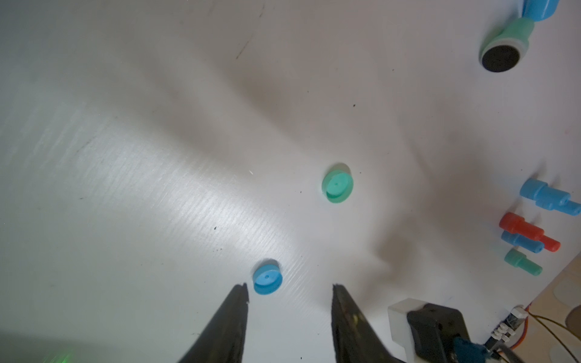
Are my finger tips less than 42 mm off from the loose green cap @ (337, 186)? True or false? false
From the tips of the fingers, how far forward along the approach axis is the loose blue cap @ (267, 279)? The loose blue cap @ (267, 279) is 65 mm ahead.
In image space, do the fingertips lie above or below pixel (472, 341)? In the picture, the fingertips are above pixel (472, 341).
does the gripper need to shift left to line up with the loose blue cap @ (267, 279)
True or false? true
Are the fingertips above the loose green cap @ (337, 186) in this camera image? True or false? False.
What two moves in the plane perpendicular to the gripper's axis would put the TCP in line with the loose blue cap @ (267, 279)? The in-plane displacement from the gripper axis to the loose blue cap @ (267, 279) amounts to 20 mm left and 70 mm down.
